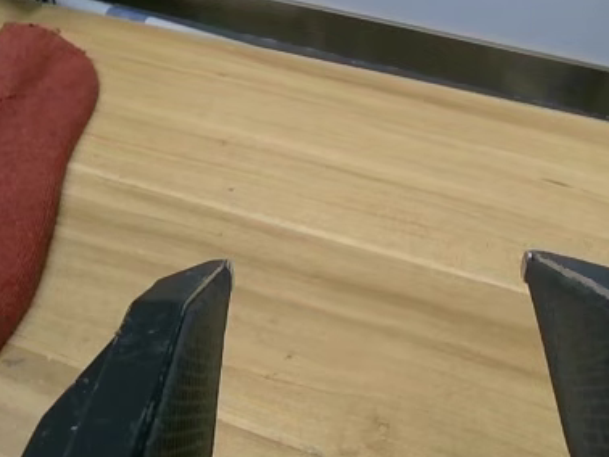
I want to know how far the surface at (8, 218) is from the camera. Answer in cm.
25.4 cm
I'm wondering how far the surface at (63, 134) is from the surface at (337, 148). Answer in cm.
12.1 cm
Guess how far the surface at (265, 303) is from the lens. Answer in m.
0.235 m
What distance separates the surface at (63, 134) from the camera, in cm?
28.1 cm
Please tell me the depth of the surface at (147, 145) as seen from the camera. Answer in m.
0.292 m
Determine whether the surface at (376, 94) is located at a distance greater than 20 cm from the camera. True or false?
true
